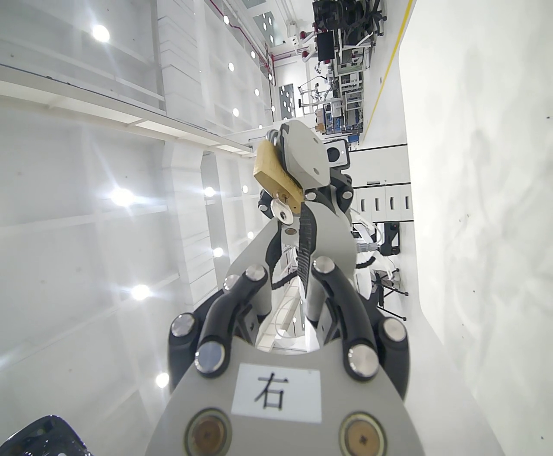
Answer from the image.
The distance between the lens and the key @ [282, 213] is 136 millimeters.
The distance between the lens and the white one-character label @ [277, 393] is 49 millimeters.
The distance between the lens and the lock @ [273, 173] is 125 millimeters.
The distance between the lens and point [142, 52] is 2964 millimeters.
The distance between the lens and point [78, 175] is 2336 millimeters.
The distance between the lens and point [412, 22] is 333 millimeters.
